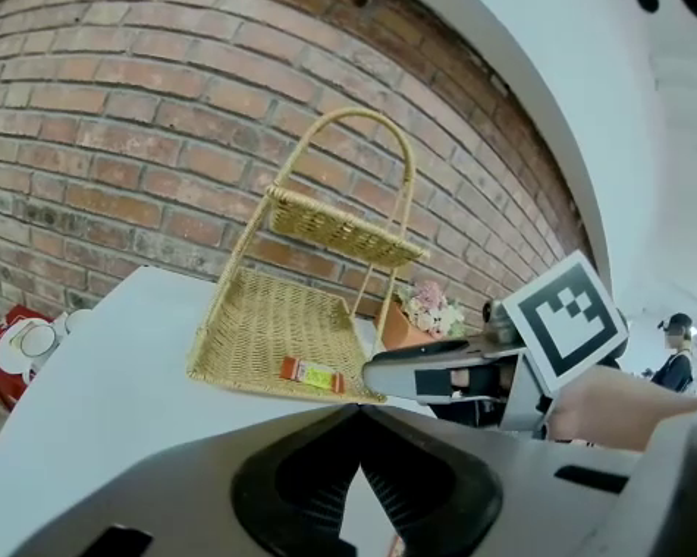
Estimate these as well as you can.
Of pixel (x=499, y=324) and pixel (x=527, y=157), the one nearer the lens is pixel (x=499, y=324).
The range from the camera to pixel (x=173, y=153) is 297 millimetres.
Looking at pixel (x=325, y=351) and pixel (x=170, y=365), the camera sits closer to pixel (x=170, y=365).
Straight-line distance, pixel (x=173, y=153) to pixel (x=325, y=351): 423 millimetres.
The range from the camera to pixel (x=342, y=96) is 341 millimetres.
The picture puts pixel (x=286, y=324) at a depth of 351 millimetres.
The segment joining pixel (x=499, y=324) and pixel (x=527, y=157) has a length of 666 millimetres.
